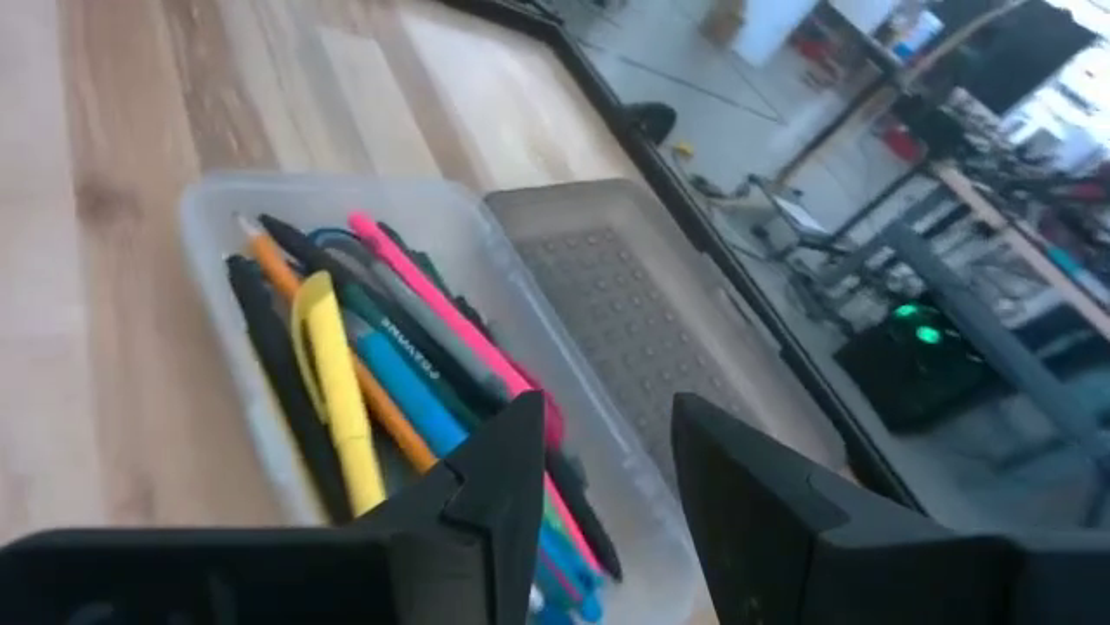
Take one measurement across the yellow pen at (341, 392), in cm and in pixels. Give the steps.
Actual size ≈ 1.5 cm
Edge pixels: (313, 400), (358, 388)
Size in pixels = √((358 − 313)² + (400 − 388)²) = 47 px
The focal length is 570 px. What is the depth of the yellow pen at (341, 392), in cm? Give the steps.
Distance = focal length × actual size / size in pixels = 570 × 1.5 / 47 = 18.2 cm
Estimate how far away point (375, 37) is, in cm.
40.9
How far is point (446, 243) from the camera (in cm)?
28.5
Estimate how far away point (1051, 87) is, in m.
2.396
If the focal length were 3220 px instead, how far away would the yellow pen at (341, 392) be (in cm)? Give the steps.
Distance = focal length × actual size / size in pixels = 3220 × 1.5 / 47 = 102.8 cm
